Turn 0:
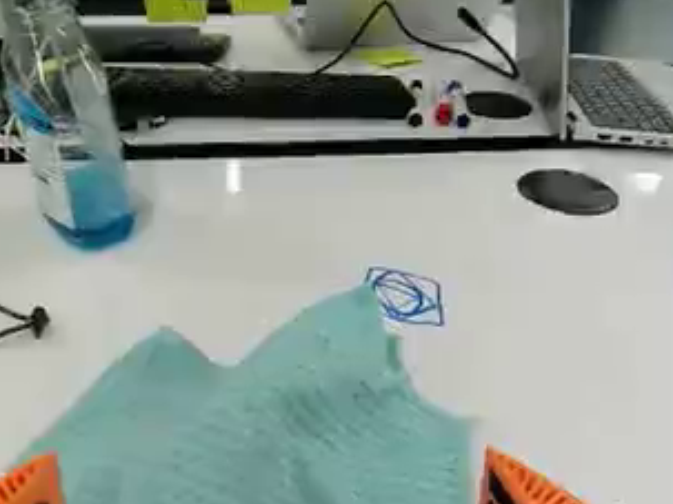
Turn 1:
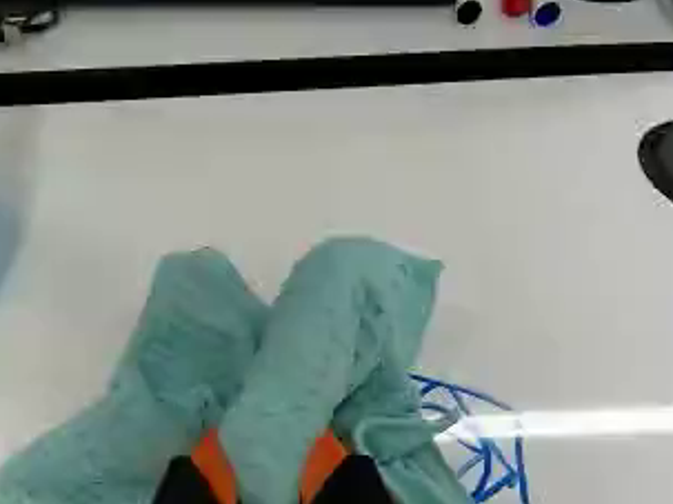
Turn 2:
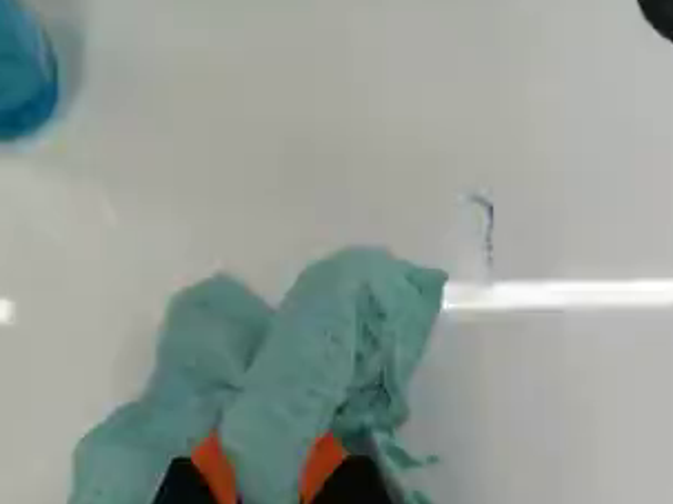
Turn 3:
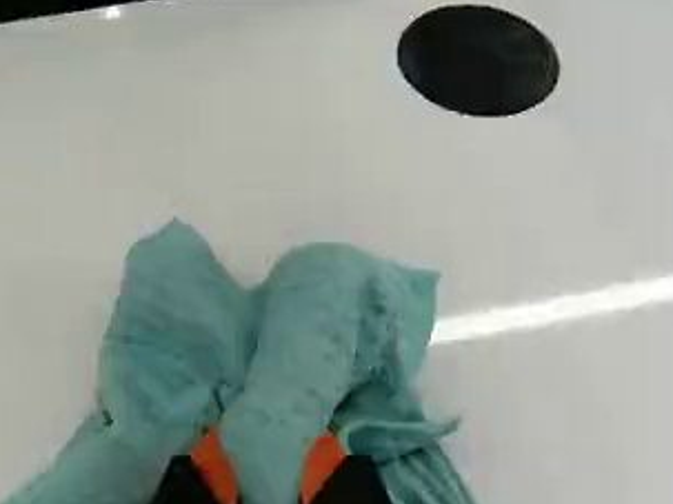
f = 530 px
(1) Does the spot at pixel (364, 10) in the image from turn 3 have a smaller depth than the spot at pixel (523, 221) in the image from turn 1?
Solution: No.
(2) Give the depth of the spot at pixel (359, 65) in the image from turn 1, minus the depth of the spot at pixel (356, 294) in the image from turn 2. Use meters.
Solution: 0.210
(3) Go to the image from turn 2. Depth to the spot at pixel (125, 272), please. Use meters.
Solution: 0.267
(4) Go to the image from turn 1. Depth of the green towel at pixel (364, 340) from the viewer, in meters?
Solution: 0.174
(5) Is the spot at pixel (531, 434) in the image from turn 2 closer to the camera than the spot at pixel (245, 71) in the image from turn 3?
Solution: Yes.
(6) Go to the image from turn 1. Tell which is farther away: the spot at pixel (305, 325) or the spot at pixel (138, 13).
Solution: spot at pixel (138, 13)
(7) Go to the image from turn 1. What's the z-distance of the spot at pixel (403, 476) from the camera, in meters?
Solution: 0.174
